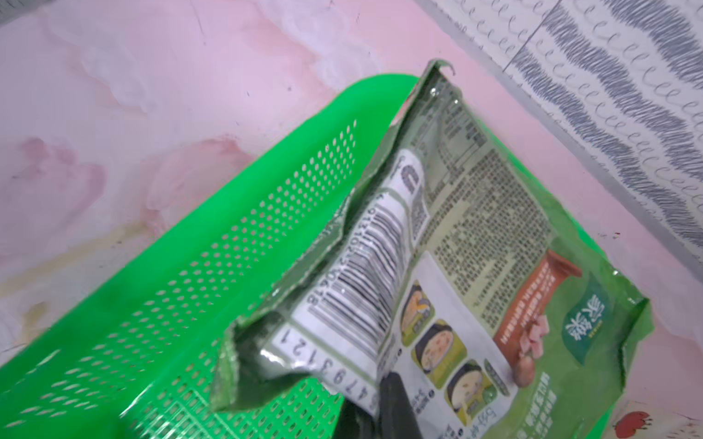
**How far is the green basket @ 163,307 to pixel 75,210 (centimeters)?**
~14.3 cm

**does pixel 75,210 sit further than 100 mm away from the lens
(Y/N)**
Y

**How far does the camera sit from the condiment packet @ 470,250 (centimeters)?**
~11.0 cm

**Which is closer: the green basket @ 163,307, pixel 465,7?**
the green basket @ 163,307

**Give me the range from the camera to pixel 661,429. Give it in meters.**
~0.236 m

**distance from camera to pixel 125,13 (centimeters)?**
~32.7 cm

